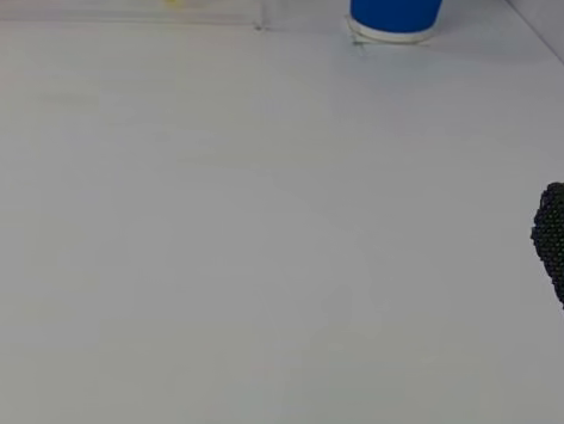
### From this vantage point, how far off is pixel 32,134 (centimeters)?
Its depth is about 41.1 cm.

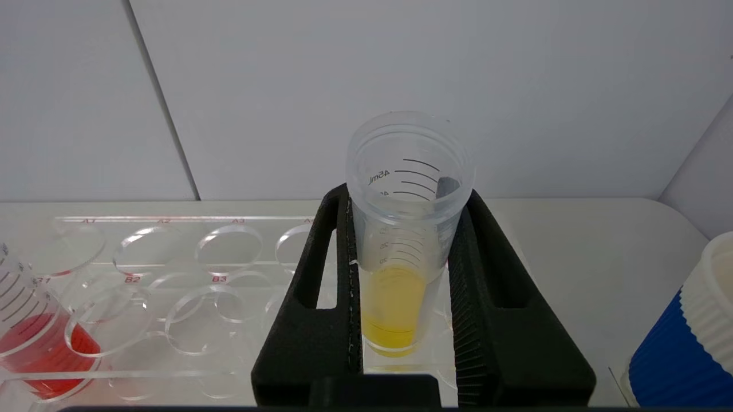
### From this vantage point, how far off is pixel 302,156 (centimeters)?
Its depth is about 28.3 cm.

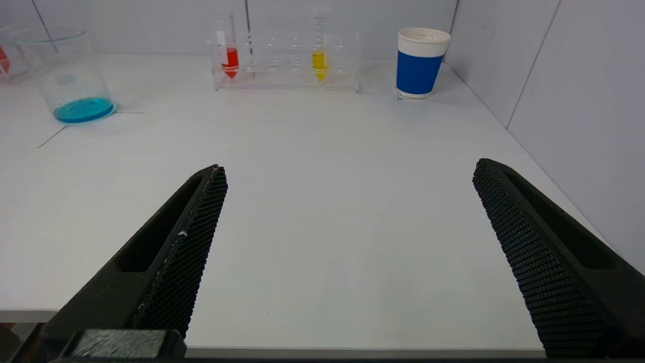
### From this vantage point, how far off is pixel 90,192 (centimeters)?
Its depth is about 32.8 cm.

